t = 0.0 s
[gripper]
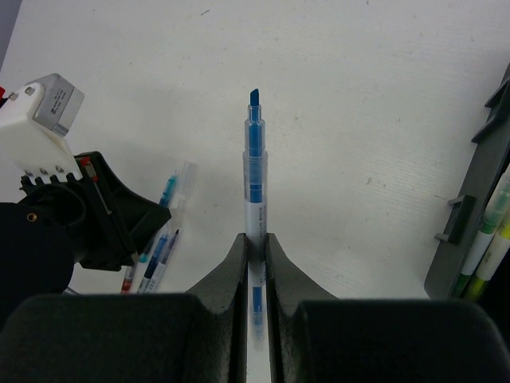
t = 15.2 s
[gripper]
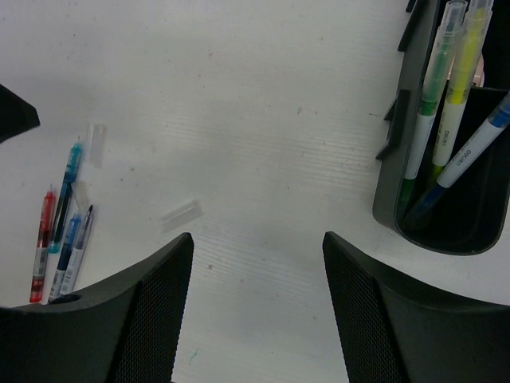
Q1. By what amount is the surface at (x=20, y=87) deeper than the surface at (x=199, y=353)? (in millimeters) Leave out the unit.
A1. 56

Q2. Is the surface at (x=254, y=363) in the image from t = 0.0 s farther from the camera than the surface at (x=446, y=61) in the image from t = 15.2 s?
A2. yes

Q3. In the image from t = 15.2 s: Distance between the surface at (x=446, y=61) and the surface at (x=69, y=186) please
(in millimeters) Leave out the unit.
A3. 337

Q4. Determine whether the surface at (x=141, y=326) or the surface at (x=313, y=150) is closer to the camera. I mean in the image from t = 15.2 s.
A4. surface at (x=141, y=326)

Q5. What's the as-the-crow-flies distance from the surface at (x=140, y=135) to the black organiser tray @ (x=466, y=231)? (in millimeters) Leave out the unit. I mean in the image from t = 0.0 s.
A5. 377

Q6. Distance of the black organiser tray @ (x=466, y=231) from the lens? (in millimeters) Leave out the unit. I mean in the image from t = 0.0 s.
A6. 206

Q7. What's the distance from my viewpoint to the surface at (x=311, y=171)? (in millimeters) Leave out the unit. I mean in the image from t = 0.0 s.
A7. 327

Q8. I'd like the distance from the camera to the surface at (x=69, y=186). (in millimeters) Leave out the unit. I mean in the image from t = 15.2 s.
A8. 319

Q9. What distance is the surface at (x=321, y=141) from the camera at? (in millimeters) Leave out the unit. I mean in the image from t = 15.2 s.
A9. 269

